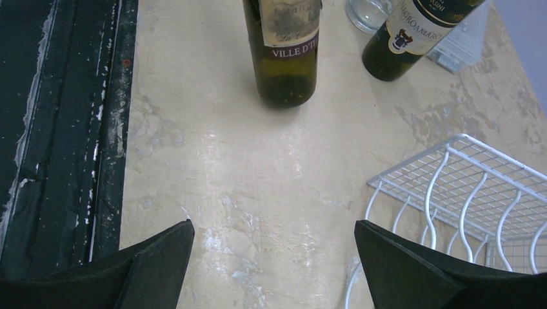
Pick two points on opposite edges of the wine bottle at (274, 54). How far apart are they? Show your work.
Physical size ≈ 6.9 cm
Edge pixels: (251, 54), (317, 54)
Apparent size = 317 - 251 = 66 px
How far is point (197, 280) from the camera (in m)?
0.276
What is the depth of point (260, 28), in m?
0.260
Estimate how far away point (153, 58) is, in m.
0.344
